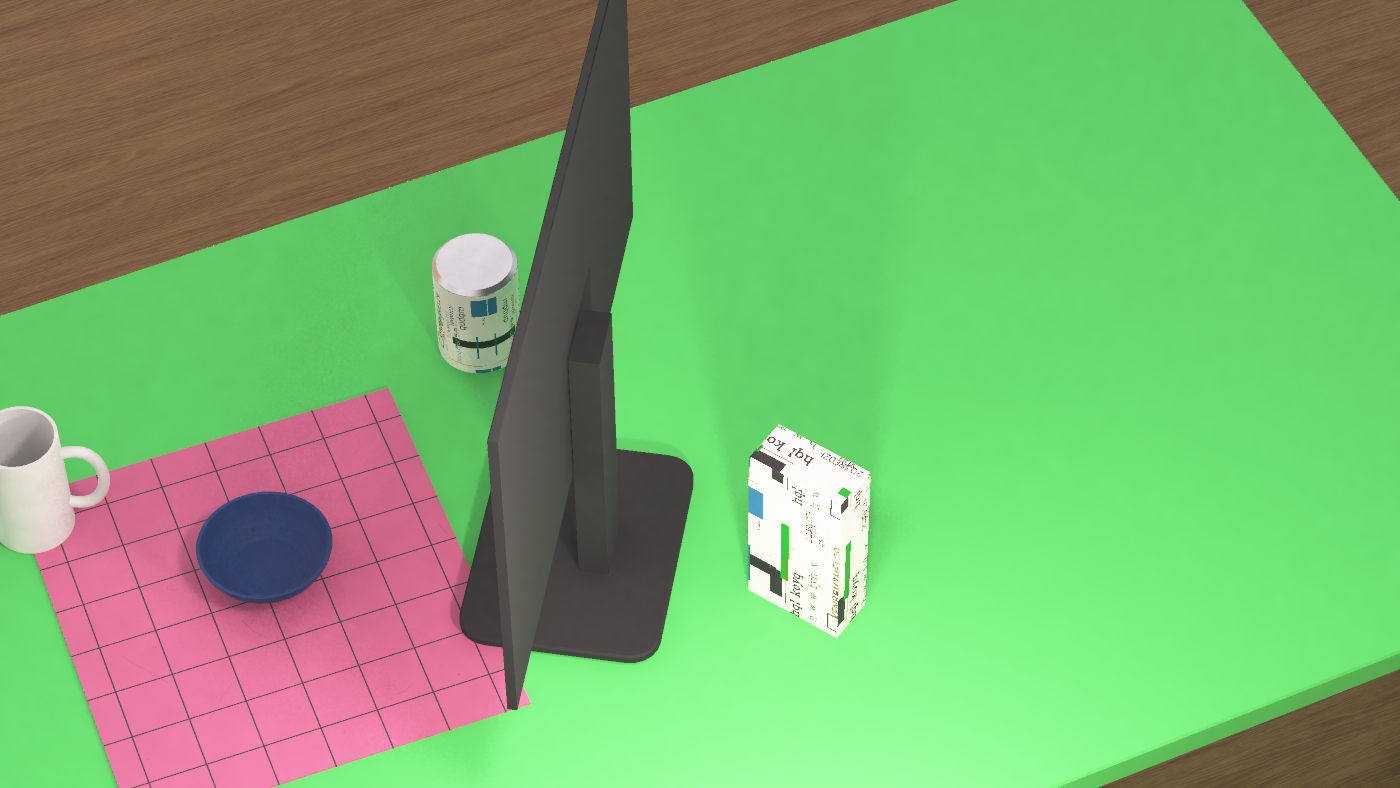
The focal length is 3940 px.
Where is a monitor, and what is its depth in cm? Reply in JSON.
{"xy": [576, 422], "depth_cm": 315.6}
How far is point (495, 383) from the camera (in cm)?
345.6
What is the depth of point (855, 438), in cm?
341.3
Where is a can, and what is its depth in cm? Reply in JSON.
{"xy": [476, 301], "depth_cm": 338.5}
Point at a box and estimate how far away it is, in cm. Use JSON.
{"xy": [808, 530], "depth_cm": 319.1}
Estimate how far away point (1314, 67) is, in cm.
491.5
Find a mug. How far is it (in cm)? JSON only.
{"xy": [39, 482], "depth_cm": 327.0}
